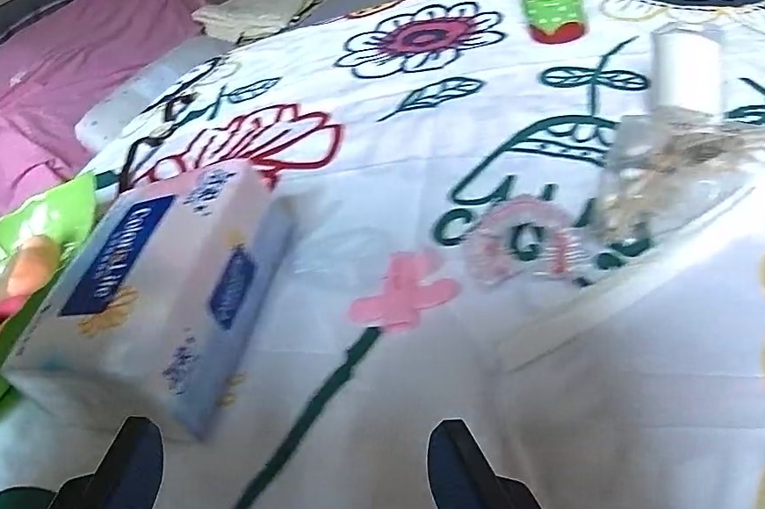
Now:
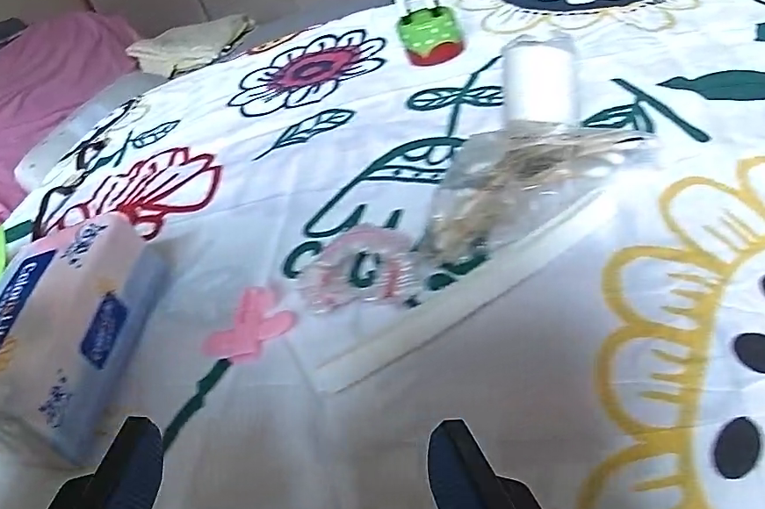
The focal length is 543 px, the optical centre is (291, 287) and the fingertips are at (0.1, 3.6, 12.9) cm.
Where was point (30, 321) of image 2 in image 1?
[150, 271]
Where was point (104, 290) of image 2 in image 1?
[234, 242]
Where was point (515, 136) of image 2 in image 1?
[672, 122]
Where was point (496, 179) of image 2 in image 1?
[664, 162]
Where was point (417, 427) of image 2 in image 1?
[601, 411]
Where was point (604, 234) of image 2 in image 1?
[760, 230]
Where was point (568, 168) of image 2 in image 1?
[725, 160]
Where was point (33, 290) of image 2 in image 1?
[151, 237]
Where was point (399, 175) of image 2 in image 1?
[545, 150]
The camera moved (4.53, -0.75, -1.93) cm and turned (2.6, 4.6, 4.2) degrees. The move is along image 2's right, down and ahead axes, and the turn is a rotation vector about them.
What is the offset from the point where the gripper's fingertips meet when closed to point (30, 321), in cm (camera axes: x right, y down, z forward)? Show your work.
Same point in image 1: (150, 271)
Lens distortion: too large to triangulate
Depth by eye ~ 22.3 cm
Right of the camera ~ -11.7 cm
Down from the camera ~ 1.5 cm
From the fingertips = (right, down, depth) - fingertips = (-11.7, 1.5, 22.3) - (0.1, 3.6, 12.9) = (-11.8, -2.1, 9.4) cm
Between the fingers? no
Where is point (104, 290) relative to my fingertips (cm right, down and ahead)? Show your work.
Same point in image 1: (234, 242)
Lens distortion: too large to triangulate
Depth by eye ~ 24.8 cm
Right of the camera ~ -8.9 cm
Down from the camera ~ 0.1 cm
From the fingertips = (right, down, depth) - fingertips = (-8.9, 0.1, 24.8) - (0.1, 3.6, 12.9) = (-9.0, -3.5, 11.9) cm
Between the fingers? no
